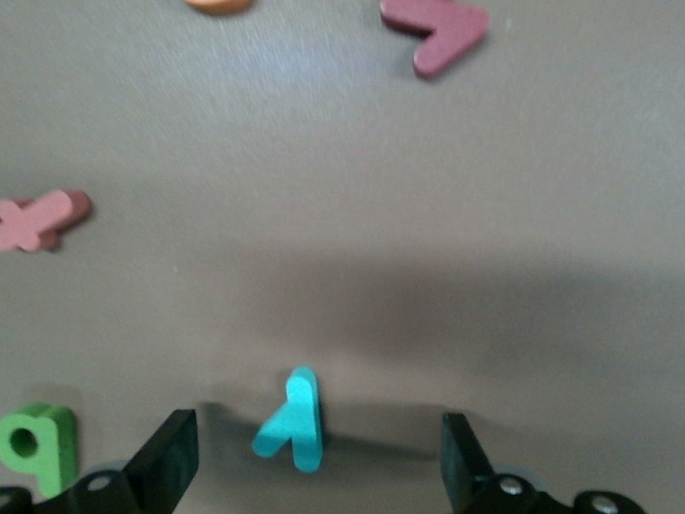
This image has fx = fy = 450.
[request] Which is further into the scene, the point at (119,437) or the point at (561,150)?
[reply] the point at (119,437)
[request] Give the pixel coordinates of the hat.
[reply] not found
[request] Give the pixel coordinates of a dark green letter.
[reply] (32,444)
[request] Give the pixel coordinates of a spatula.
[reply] not in this picture
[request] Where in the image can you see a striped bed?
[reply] not in view
